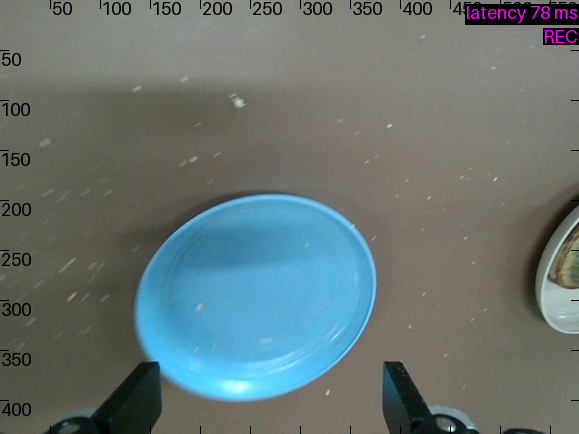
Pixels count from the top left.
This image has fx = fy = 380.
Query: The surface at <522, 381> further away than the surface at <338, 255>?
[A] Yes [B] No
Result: [A] Yes
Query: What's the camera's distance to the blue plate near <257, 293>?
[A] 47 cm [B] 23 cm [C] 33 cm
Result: [C] 33 cm
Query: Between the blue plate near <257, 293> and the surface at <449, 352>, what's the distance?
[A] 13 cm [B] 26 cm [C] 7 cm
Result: [B] 26 cm
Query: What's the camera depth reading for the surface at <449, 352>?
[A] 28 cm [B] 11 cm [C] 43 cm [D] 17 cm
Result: [C] 43 cm
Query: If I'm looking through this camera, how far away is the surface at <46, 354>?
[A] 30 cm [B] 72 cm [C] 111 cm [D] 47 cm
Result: [A] 30 cm
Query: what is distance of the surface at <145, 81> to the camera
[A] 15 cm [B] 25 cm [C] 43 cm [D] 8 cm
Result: [B] 25 cm
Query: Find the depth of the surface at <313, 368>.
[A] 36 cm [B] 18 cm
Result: [A] 36 cm
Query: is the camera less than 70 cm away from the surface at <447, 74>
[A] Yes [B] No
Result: [A] Yes
